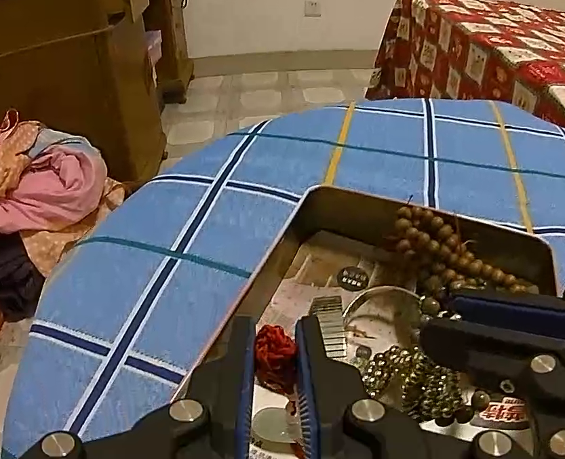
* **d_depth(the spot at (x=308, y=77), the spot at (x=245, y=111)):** 28 centimeters.
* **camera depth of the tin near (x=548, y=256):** 20 centimeters.
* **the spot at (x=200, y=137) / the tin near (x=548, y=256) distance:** 157 centimeters.
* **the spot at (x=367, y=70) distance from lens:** 218 centimeters.
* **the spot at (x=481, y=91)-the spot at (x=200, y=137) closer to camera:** The spot at (x=481, y=91).
